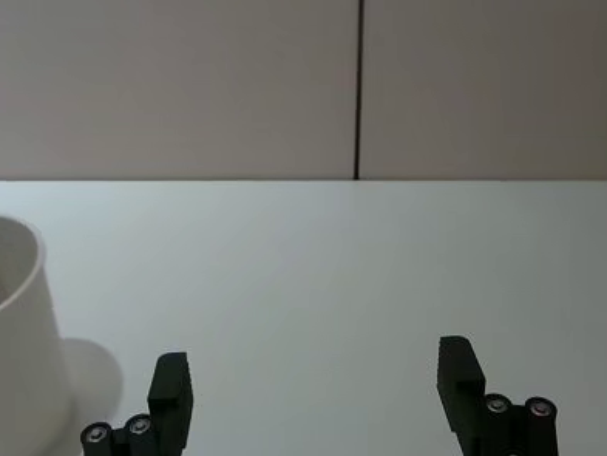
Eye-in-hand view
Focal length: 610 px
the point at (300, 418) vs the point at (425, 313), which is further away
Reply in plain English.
Depth comparison of the point at (300, 418) and the point at (425, 313): the farther is the point at (425, 313).
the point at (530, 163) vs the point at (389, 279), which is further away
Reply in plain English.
Depth comparison of the point at (530, 163) and the point at (389, 279): the farther is the point at (530, 163).
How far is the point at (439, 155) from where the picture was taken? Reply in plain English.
The camera depth at the point at (439, 155) is 48.8 cm.
